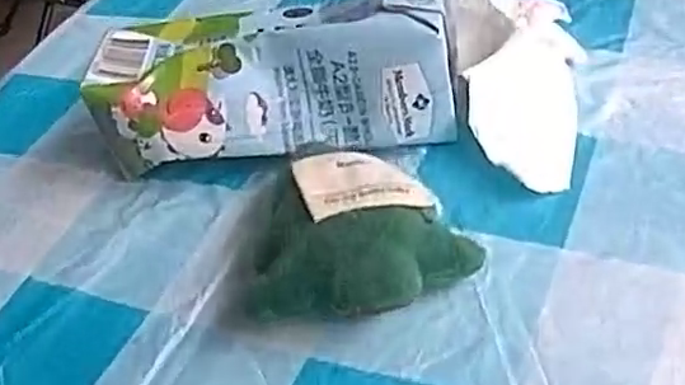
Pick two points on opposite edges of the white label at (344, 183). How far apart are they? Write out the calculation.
Real size ≈ 3.2 cm
Opposite edges: (298, 189), (411, 176)
Size in pixels = sqrt((411 - 298)^2 + (189 - 176)^2) = 114 px
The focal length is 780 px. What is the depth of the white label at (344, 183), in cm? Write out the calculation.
Distance from the camera = focal length * real size / size in pixels = 780 * 3.2 / 114 = 21.9 cm
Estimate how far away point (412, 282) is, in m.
0.19
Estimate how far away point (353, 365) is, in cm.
20.0
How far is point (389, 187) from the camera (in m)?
0.21
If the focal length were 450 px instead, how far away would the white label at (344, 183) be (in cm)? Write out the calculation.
Distance from the camera = focal length * real size / size in pixels = 450 * 3.2 / 114 = 12.6 cm
